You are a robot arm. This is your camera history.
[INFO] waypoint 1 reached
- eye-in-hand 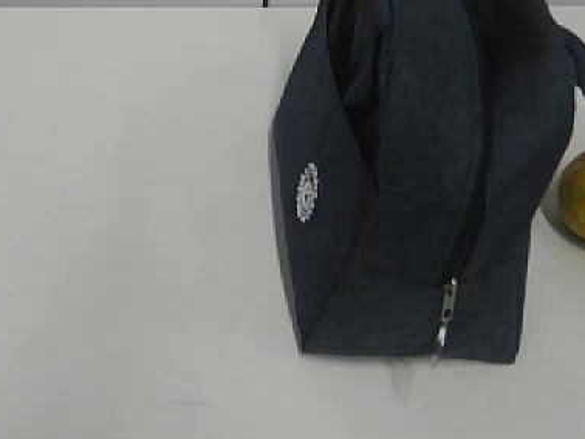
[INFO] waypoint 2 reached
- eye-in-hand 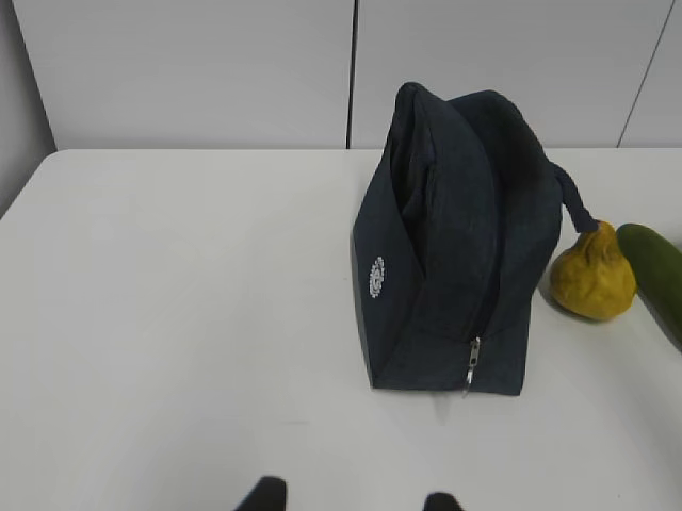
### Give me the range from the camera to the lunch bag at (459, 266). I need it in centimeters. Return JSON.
{"result_cm": 31.4}

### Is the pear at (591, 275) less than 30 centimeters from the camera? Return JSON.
{"result": false}

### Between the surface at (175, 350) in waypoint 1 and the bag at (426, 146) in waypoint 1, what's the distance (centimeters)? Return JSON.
{"result_cm": 16.3}

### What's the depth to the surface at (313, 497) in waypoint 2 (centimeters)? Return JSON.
{"result_cm": 32.2}

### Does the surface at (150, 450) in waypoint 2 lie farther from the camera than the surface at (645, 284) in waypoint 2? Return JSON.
{"result": false}

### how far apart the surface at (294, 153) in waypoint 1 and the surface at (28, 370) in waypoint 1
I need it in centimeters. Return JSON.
{"result_cm": 16.8}

